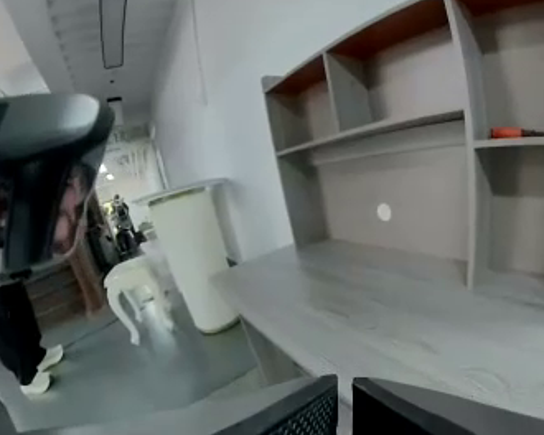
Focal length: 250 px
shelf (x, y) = (470,160)
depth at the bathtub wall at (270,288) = Not found
